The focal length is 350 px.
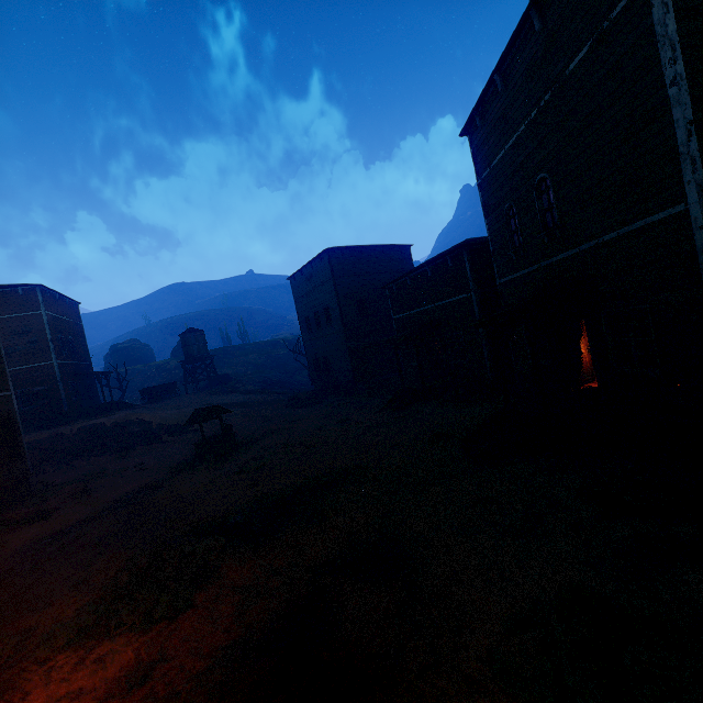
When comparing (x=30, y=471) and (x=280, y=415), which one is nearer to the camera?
(x=30, y=471)

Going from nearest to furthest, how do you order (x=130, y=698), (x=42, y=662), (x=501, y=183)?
1. (x=130, y=698)
2. (x=42, y=662)
3. (x=501, y=183)

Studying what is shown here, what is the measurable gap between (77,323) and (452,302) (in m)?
35.3

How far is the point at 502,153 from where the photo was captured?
11.7 meters

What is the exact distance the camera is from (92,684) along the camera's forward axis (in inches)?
194

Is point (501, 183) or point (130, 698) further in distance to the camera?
point (501, 183)

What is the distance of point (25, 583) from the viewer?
27.2ft

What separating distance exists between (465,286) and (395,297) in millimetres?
6610

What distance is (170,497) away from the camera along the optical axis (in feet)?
40.2

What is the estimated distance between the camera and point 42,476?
20688 mm

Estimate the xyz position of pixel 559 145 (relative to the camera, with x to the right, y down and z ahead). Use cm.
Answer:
(534, -528, 902)

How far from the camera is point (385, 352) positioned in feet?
91.4

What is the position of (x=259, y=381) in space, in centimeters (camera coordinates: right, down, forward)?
(-1080, 356, 4141)

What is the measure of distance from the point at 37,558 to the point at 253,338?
66.3m

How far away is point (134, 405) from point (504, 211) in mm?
34683

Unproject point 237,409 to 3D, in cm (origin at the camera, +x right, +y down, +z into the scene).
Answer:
(-906, 459, 2800)

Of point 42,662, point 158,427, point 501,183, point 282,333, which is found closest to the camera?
point 42,662

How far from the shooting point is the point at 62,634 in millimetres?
6008

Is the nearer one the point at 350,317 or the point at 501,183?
the point at 501,183

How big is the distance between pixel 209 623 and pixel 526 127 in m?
13.9

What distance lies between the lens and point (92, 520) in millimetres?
11641

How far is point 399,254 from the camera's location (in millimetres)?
29453

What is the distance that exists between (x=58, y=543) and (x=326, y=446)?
8700mm
